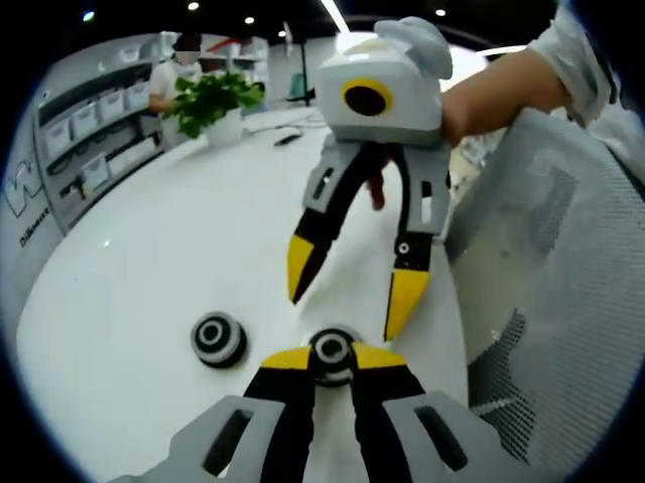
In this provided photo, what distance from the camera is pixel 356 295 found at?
174mm

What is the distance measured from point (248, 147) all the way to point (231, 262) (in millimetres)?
504

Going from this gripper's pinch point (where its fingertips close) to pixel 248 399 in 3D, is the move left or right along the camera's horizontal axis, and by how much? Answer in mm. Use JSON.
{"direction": "left", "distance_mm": 31}

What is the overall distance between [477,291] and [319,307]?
52.25 inches

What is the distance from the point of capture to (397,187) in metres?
0.316

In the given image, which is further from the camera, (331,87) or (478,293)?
(478,293)

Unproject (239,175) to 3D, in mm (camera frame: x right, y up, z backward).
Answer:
(-184, 146, -388)

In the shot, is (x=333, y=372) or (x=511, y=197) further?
(x=511, y=197)

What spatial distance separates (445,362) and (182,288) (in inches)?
9.67

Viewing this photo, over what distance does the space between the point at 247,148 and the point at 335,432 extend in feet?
2.200

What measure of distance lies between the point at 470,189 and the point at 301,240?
197mm

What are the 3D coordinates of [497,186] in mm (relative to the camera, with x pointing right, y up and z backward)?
(174, 64, -168)

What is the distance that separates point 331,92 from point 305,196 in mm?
77

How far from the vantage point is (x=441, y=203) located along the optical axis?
0.115 meters

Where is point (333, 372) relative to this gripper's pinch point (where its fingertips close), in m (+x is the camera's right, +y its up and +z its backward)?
(-0.002, -0.015, 0.004)

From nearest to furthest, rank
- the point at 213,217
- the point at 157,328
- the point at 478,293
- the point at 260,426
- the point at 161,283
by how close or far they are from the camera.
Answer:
the point at 260,426 < the point at 157,328 < the point at 161,283 < the point at 213,217 < the point at 478,293

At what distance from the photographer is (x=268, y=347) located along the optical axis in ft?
0.461

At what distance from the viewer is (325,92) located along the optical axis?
9.5 centimetres

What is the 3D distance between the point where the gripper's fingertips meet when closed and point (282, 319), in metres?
0.059

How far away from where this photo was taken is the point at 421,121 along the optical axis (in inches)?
3.72

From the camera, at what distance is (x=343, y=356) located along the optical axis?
0.382 ft

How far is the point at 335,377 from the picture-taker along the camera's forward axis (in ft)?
0.359

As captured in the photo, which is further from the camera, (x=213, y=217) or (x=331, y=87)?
(x=213, y=217)

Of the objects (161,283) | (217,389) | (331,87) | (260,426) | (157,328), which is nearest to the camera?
(260,426)

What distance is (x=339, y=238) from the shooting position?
0.227 metres

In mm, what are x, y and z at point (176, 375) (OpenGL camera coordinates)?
(-121, -100, -114)

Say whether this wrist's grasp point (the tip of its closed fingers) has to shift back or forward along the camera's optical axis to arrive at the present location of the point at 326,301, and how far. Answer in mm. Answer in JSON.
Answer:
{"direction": "forward", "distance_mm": 55}
